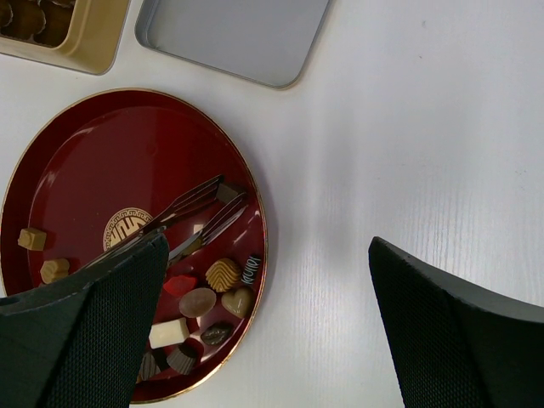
Prompt: Suppose a toy car drives from the glossy plate located at (112, 161) straight to the photo's left side. Does it have to cross the middle of the photo?
Response: No

Prompt: To centre the glossy plate located at (112, 161) in view, should the wrist camera pan left or right?
Response: Left

